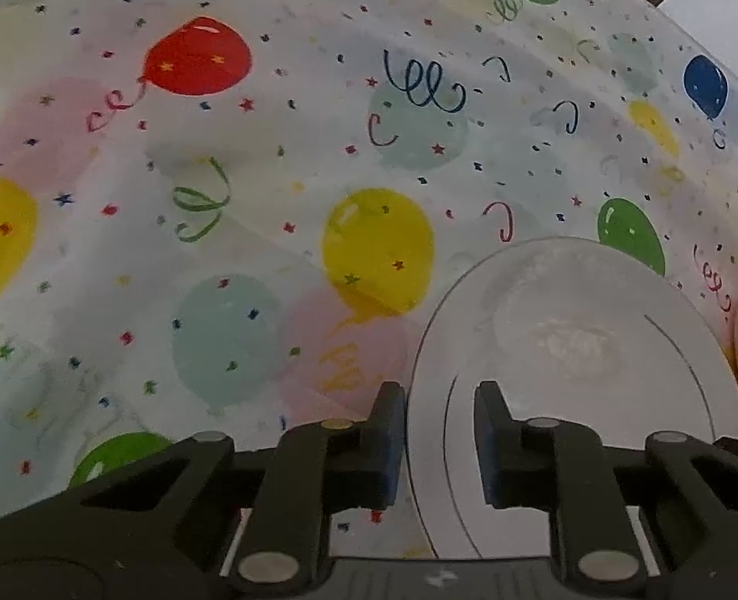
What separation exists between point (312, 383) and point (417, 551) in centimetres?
6.0

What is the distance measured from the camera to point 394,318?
193mm

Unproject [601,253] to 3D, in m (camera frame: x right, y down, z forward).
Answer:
(0.093, -0.018, 0.220)

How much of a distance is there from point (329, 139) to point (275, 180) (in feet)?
0.10

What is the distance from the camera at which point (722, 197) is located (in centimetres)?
29.6

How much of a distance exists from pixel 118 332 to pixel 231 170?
6.6 cm

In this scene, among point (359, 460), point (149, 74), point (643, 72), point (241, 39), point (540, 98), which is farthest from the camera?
point (643, 72)

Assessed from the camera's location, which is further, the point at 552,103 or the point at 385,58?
the point at 552,103

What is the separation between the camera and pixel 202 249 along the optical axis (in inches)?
6.92

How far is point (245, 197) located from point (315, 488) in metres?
0.13

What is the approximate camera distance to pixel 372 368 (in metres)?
0.18

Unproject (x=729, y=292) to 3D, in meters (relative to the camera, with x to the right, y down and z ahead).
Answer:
(0.190, -0.001, 0.265)

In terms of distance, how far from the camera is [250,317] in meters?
0.17

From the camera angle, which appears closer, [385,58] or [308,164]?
[308,164]

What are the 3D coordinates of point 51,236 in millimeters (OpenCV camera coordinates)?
(-95, -17, 154)

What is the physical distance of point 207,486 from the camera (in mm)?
84

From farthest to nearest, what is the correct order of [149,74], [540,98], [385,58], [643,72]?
[643,72]
[540,98]
[385,58]
[149,74]

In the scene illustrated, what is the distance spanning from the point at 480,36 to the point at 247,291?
0.18 m

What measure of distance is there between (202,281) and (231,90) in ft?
0.23

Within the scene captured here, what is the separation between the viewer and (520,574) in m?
0.06

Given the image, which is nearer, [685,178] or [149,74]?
[149,74]

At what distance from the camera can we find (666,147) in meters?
0.29

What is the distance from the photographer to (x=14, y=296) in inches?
5.69
